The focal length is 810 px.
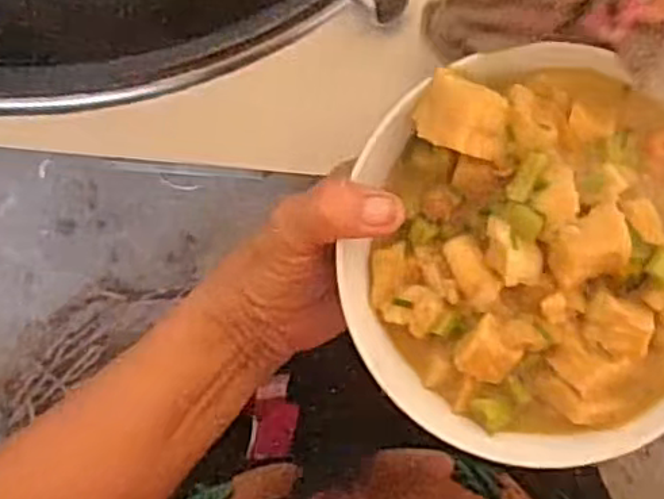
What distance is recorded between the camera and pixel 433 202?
1.125ft

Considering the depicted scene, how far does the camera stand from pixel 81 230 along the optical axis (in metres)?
1.207

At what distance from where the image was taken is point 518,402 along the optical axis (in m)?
0.345

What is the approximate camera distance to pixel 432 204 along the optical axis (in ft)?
1.126

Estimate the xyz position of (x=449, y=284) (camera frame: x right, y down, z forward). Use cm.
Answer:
(5.2, 1.5, 34.7)

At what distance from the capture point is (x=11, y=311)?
1.229 meters

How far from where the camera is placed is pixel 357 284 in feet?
1.144

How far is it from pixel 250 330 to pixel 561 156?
158mm

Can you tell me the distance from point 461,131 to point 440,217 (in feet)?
0.144

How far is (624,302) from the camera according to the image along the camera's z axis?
32.3 centimetres

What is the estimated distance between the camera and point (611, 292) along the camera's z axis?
0.326 metres

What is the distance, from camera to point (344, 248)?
0.342 meters

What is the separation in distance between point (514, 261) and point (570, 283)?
0.024 m

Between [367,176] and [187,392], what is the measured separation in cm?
12.5

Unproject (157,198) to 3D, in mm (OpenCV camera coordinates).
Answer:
(-235, -77, 1192)

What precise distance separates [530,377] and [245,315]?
12.7 cm

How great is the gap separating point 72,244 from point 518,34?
997mm

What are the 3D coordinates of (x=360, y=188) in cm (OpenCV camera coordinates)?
(1.3, -2.5, 33.4)
